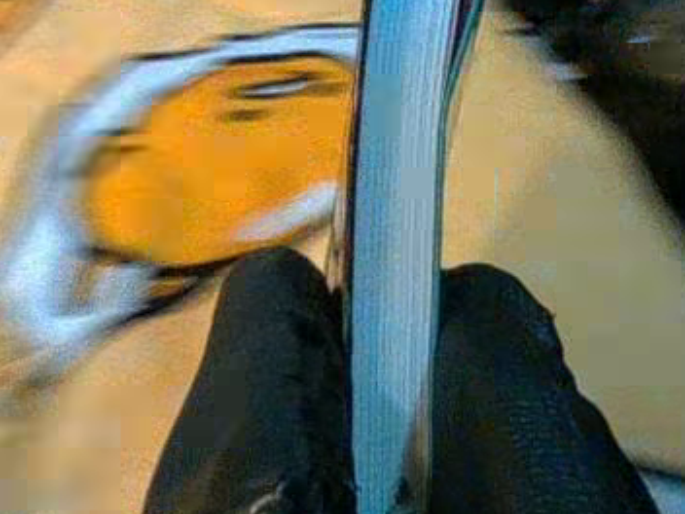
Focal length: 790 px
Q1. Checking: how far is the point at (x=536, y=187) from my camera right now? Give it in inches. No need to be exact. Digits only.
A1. 13

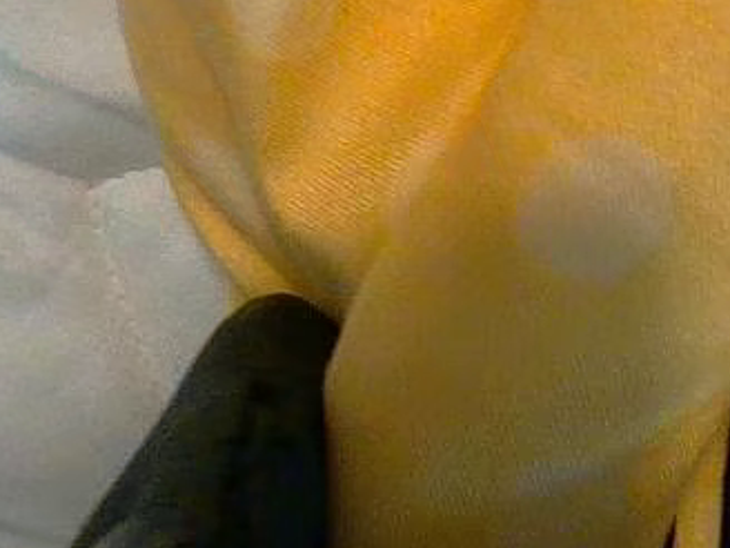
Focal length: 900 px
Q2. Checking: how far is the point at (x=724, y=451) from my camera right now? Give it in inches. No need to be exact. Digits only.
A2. 3

